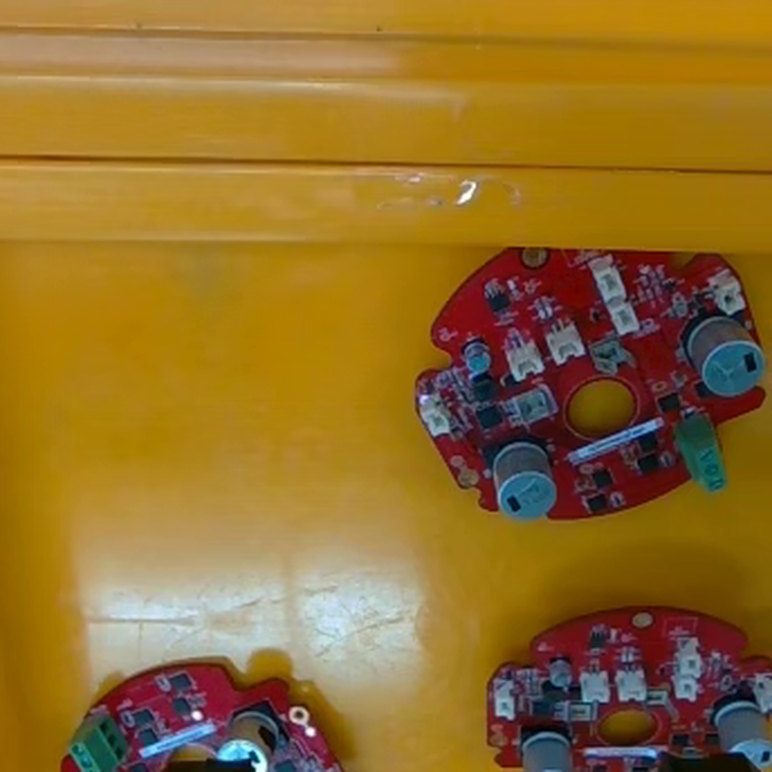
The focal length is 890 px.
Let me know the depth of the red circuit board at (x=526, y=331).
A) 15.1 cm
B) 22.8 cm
B
